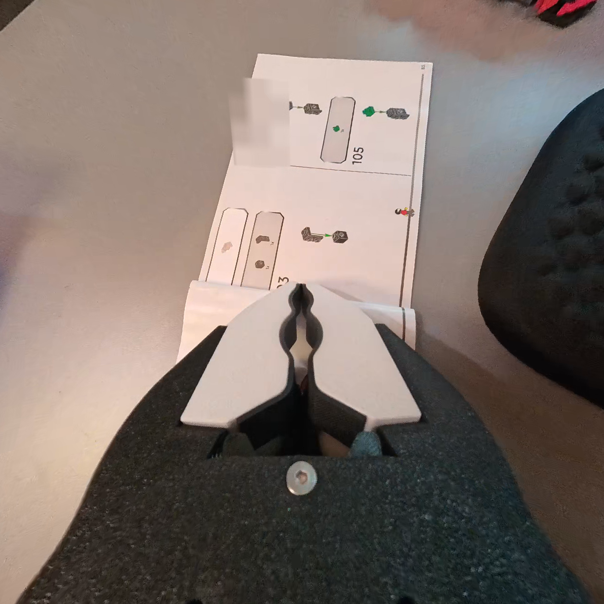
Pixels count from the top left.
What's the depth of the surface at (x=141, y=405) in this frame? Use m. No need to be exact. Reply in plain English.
The camera sees the surface at (x=141, y=405) at a depth of 0.07 m.
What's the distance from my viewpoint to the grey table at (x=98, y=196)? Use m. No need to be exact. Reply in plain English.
Along the camera's viewing axis, the grey table at (x=98, y=196) is 0.18 m out.
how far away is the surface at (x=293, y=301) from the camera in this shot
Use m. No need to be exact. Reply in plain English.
The surface at (x=293, y=301) sits 0.11 m from the camera.
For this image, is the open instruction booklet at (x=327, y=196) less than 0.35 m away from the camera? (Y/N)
Y
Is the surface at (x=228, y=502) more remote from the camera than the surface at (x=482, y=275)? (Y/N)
N
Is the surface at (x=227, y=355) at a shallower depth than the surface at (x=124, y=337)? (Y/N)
Y
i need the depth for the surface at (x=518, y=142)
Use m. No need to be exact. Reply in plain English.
Judging by eye, the surface at (x=518, y=142) is 0.16 m from the camera.
